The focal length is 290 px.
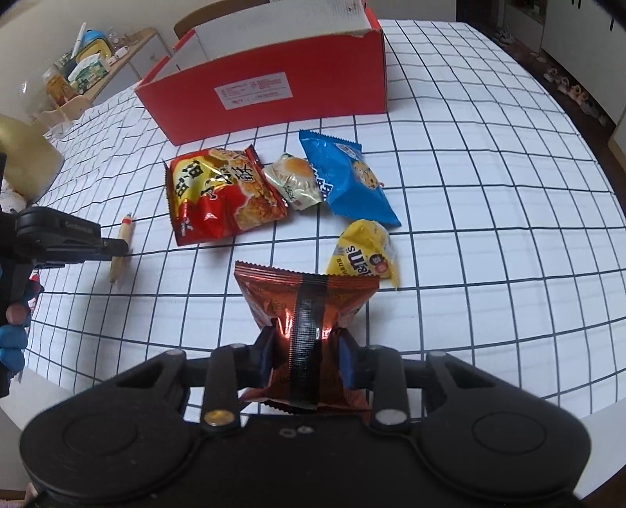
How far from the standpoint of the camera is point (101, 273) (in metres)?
0.287

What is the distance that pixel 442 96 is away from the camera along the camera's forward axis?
29.1cm

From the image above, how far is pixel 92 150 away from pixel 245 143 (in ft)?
1.318

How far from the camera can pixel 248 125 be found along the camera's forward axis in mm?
322

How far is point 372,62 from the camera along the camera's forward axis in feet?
0.749

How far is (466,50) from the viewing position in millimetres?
337

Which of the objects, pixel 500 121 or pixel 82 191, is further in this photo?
pixel 82 191

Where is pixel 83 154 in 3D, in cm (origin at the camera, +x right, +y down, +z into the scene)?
(-48.3, -24.2, 45.6)

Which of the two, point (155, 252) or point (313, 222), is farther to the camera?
point (155, 252)

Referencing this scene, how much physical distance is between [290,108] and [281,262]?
0.184 metres

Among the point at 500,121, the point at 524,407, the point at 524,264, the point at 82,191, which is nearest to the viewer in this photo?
the point at 524,407

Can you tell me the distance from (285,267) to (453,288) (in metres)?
0.135

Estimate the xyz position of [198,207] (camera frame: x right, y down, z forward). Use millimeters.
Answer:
(-89, -48, 224)

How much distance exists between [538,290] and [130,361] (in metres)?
0.367

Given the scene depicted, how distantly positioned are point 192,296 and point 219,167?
0.116m

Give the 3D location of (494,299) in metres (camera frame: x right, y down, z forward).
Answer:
(0.143, 0.025, 0.189)

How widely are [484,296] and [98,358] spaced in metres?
0.369

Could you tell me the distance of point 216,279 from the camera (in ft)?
0.813

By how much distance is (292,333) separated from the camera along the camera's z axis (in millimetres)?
131

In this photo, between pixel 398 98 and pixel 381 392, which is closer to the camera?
pixel 381 392

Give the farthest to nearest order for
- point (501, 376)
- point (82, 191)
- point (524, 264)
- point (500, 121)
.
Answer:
1. point (82, 191)
2. point (500, 121)
3. point (524, 264)
4. point (501, 376)

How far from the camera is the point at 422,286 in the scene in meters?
0.207

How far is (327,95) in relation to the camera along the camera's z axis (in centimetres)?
27.5
